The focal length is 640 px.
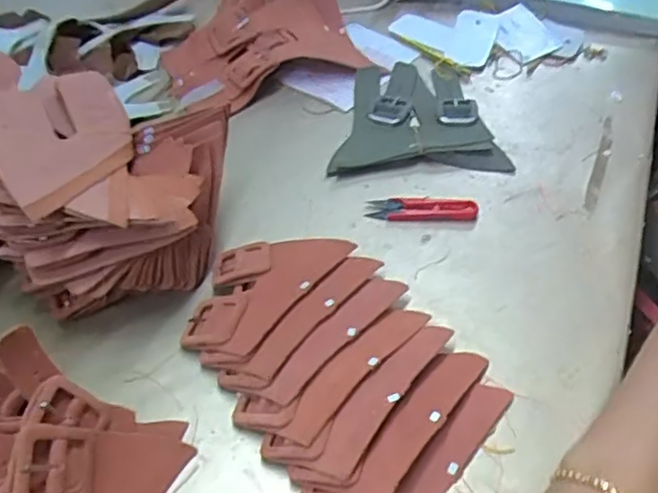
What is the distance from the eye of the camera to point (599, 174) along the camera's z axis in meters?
0.615

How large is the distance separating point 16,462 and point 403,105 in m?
0.493

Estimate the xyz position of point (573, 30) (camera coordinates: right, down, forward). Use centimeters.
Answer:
(29.3, -26.1, 76.3)

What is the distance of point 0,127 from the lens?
457mm

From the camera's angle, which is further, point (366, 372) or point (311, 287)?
point (311, 287)

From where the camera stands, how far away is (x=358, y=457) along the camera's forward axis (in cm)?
40.7

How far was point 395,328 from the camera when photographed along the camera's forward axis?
1.598 ft

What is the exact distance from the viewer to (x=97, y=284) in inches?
18.83

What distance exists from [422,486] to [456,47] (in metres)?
0.536

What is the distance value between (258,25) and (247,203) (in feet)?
0.846

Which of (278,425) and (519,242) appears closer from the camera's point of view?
(278,425)

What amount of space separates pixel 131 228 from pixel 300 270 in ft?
0.453

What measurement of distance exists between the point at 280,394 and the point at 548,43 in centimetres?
54.8

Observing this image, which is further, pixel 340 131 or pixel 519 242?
pixel 340 131

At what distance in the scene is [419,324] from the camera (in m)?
0.494

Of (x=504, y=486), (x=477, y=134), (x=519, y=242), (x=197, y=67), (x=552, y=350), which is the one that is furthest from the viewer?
(x=197, y=67)

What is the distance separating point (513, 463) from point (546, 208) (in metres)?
0.253

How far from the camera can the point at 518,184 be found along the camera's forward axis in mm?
607

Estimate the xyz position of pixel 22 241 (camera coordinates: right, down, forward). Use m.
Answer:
(-0.217, -0.004, 0.452)

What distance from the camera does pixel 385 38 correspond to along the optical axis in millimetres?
780

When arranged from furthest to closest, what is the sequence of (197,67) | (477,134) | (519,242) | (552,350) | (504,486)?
(197,67), (477,134), (519,242), (552,350), (504,486)

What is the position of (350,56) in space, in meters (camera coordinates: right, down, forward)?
(0.025, -0.216, 0.723)

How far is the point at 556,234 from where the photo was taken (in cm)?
56.9
